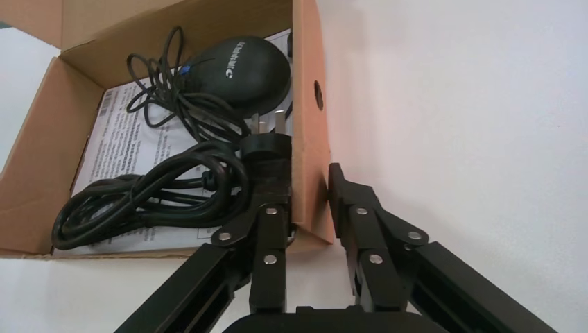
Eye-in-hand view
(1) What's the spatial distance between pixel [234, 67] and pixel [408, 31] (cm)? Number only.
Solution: 12.2
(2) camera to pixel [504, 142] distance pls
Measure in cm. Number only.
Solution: 16.3
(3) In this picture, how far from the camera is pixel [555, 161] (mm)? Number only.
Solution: 152
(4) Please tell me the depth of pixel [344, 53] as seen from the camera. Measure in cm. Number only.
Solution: 22.0
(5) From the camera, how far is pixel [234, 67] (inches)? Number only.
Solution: 8.1
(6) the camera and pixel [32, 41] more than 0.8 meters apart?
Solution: Nope
